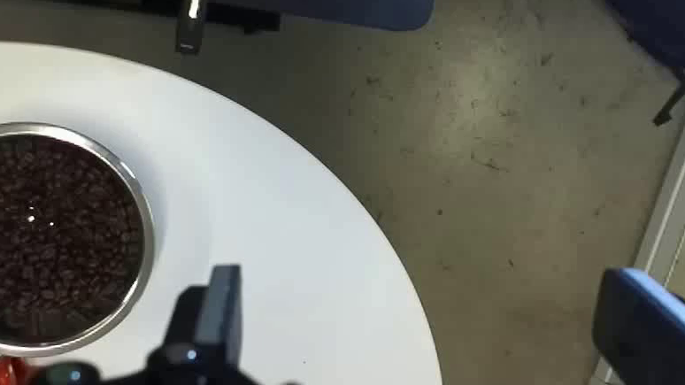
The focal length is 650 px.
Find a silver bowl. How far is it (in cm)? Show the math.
Location: (8, 129)
Endpoints: (27, 123), (27, 356)
Span in the image = 356 - 123 = 233 px
Actual span ≈ 20.0 cm
Depth = focal length × actual span / span in the image = 650 × 20.0 / 233 = 55.8 cm
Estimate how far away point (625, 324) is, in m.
0.148
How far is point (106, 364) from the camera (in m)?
0.656
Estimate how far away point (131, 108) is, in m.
0.616
